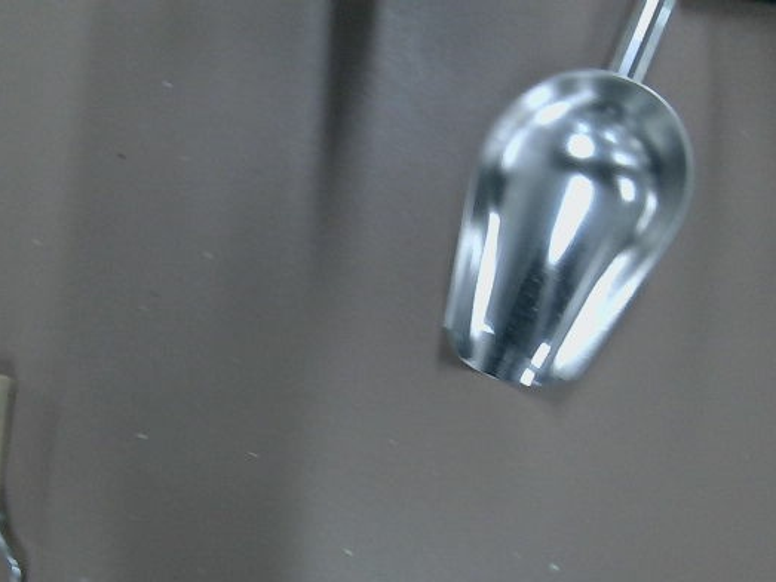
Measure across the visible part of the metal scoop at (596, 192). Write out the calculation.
True size ~ 9.7 cm
Opposite edges: (481, 156), (681, 219)
Apparent size = sqrt((681 - 481)**2 + (219 - 156)**2) = 210 px
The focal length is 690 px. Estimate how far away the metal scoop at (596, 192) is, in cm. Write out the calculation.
Distance from the camera = focal length * true size / apparent size = 690 * 9.7 / 210 = 31.9 cm
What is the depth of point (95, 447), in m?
0.340
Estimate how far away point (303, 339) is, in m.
0.346
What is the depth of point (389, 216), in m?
0.351
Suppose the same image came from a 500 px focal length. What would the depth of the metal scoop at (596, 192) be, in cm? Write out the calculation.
Distance from the camera = focal length * true size / apparent size = 500 * 9.7 / 210 = 23.1 cm
